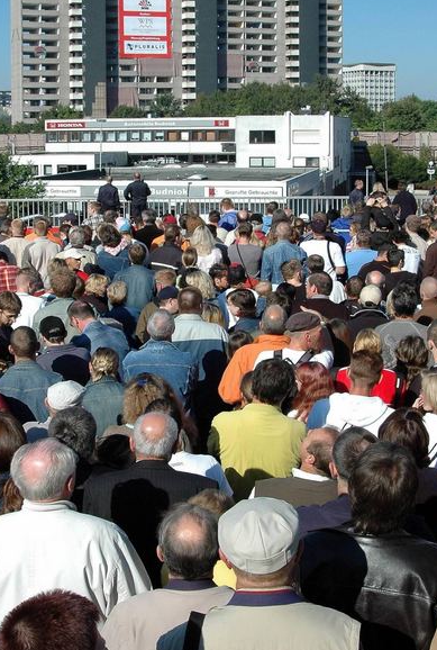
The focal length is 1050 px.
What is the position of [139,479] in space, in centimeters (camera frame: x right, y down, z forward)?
(-36, 71, 481)

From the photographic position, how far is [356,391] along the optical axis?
20.4ft

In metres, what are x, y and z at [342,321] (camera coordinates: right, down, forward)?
(0.96, -0.03, 8.21)

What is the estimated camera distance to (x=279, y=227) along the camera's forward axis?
37.2ft

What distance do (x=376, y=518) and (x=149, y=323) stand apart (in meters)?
3.69

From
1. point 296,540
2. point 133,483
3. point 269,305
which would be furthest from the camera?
point 269,305

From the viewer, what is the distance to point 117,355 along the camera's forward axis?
21.7 ft

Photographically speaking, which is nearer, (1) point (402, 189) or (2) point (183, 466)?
(2) point (183, 466)

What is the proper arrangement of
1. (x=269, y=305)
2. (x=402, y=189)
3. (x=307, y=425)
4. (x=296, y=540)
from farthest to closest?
(x=402, y=189), (x=269, y=305), (x=307, y=425), (x=296, y=540)

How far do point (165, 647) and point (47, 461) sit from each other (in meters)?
1.09

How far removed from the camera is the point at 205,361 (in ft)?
26.6

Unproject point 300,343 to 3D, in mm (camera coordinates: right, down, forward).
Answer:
(563, 127, 7249)

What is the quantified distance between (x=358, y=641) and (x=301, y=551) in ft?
1.71

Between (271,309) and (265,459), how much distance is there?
189 centimetres

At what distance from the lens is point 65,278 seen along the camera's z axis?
861cm

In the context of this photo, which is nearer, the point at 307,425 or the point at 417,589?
the point at 417,589

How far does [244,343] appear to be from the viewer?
25.5 ft

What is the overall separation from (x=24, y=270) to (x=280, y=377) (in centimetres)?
385

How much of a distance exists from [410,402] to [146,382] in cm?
197

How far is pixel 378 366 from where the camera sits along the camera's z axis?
6.18 meters

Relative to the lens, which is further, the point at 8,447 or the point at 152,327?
the point at 152,327

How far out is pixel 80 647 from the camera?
8.63ft

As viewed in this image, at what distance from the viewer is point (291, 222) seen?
13269 millimetres
